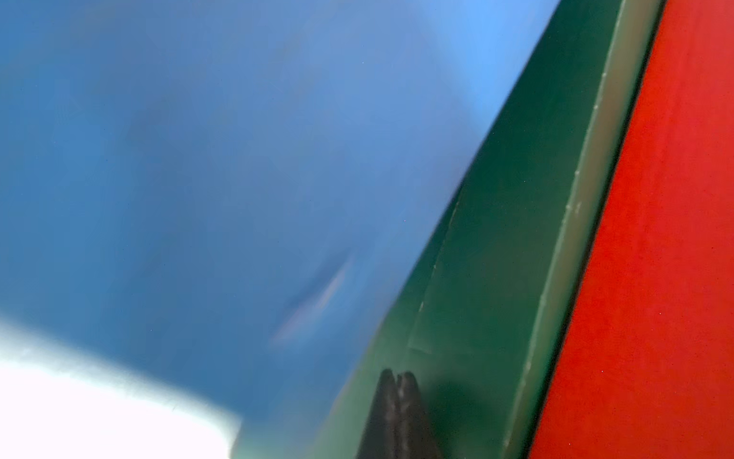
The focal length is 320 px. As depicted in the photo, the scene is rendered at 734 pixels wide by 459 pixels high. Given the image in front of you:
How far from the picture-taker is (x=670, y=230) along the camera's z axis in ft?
0.256

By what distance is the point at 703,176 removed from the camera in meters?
0.077

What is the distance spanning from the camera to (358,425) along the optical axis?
0.337 ft

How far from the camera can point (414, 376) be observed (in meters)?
0.095

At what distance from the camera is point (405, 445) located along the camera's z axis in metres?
0.069

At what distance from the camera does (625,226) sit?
0.277 feet

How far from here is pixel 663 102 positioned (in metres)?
0.089
